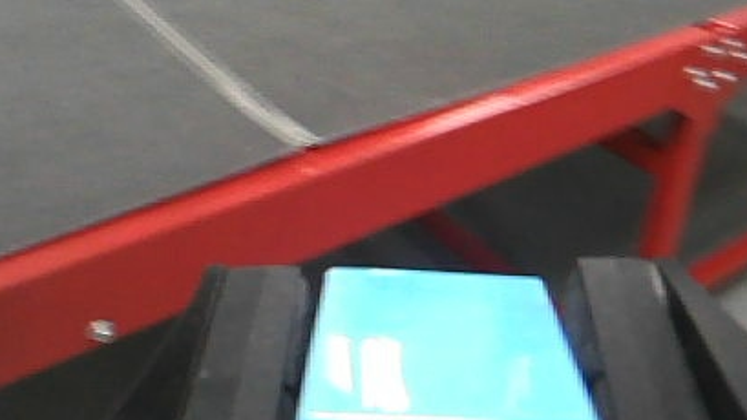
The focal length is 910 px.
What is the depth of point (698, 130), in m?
1.25
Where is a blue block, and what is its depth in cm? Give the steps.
Pixel: (446, 380)
Endpoints: (296, 409), (596, 409)
Span in the image = 596 - 296 = 300 px
Real span ~ 2.9 cm
Distance = focal length * real span / span in the image = 910 * 2.9 / 300 = 8.8 cm
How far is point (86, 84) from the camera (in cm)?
92.6
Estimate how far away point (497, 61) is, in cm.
104.4
